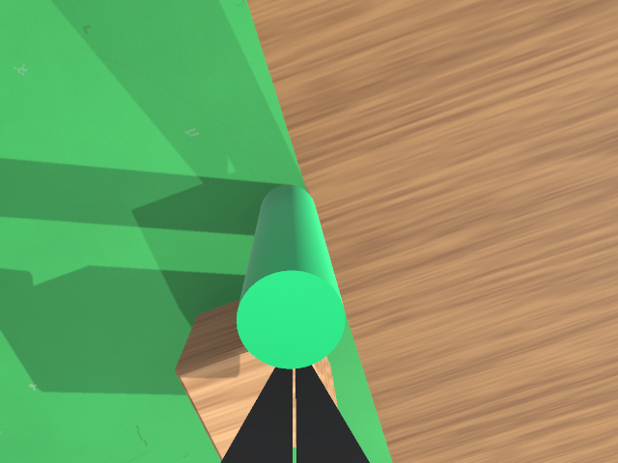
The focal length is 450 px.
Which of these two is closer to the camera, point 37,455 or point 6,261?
point 6,261

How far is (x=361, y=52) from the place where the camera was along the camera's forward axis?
5.94 inches

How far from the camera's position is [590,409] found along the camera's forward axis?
0.643ft

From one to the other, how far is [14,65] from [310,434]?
14.4 centimetres

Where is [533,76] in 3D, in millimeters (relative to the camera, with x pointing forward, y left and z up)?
(156, -77, 53)

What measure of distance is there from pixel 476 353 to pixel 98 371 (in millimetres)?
151

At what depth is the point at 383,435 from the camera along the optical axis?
0.635ft

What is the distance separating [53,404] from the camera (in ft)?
0.59

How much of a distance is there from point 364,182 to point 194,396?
0.09 m

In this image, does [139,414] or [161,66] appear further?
[139,414]

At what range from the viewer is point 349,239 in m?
0.17

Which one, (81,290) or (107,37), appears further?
(81,290)

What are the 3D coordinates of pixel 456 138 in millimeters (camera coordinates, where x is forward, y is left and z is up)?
(160, -52, 33)

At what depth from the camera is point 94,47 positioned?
0.15 meters

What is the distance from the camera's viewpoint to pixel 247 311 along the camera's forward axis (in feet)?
0.27

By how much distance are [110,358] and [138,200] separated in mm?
65

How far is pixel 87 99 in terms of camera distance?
150 mm
